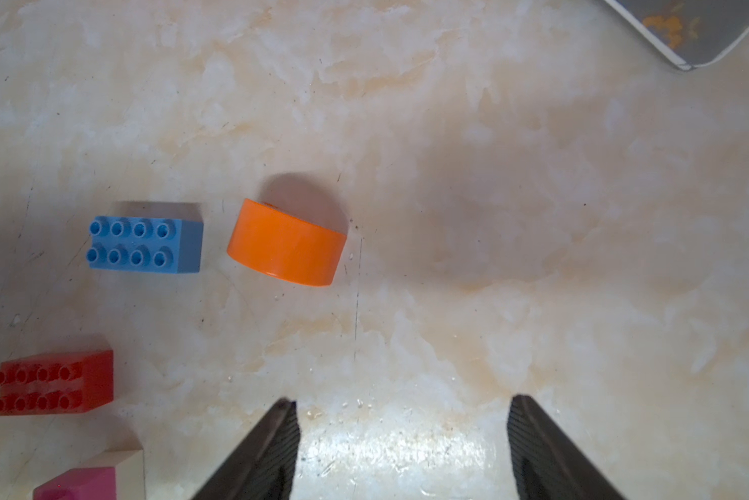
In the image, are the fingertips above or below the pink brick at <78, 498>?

The fingertips appear above the pink brick at <78, 498> in the image.

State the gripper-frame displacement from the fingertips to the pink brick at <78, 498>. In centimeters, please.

The TCP reaches the pink brick at <78, 498> after a tool-frame translation of 17.6 centimeters to the left, 11.4 centimeters down and 4.1 centimeters forward.

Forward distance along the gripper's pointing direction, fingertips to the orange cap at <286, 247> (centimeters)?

The along-axis distance from the fingertips to the orange cap at <286, 247> works out to 9.9 centimeters.

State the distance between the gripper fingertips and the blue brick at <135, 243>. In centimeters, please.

Distance from the fingertips to the blue brick at <135, 243>: 21.2 centimeters.

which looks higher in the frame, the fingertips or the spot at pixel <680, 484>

In the frame, the fingertips appear higher than the spot at pixel <680, 484>.

